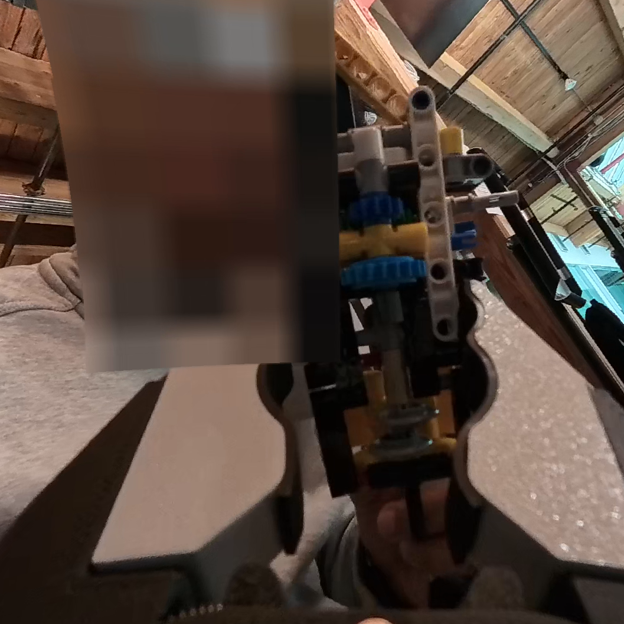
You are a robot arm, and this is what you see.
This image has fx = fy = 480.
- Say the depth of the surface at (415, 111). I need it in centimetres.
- 13.1 cm
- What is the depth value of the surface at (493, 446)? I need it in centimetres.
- 7.4 cm
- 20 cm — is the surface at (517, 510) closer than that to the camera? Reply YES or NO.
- YES
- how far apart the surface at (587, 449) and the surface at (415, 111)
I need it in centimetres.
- 10.0 cm
